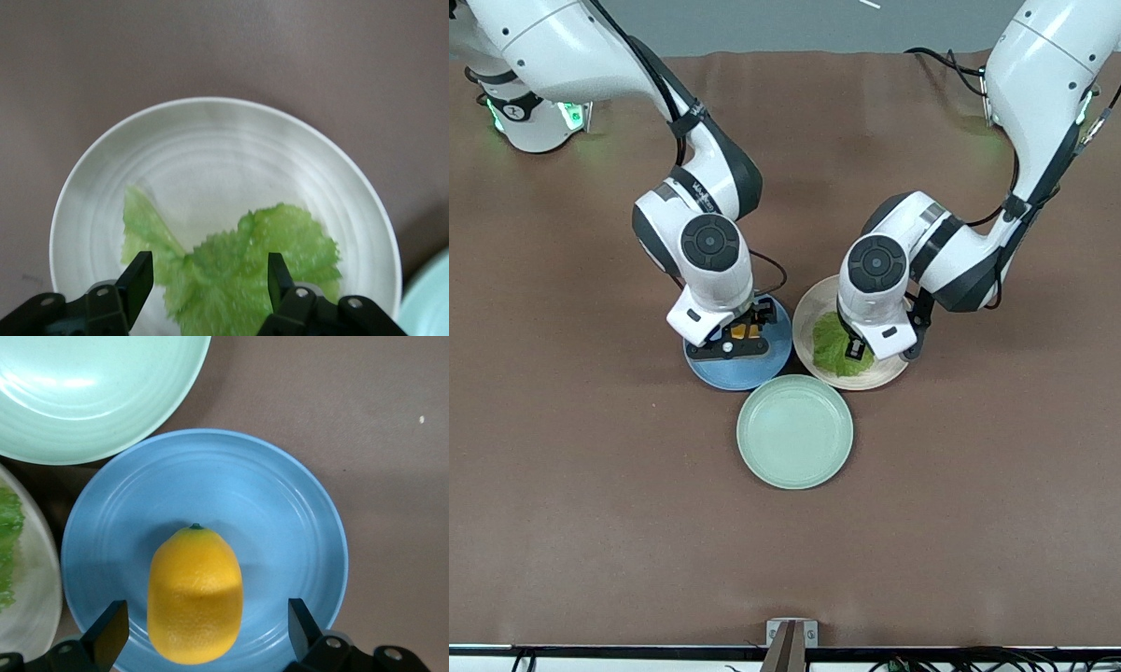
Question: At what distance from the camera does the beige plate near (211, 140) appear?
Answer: around 17.3 cm

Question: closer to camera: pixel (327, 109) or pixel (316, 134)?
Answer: pixel (316, 134)

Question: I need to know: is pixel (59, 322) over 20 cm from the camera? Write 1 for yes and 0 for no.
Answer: 0

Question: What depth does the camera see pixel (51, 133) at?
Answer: around 20.9 cm

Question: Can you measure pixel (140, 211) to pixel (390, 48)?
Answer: around 19.2 cm

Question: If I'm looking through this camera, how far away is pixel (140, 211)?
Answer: around 18.8 cm

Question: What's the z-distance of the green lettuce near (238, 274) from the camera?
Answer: around 17.7 cm

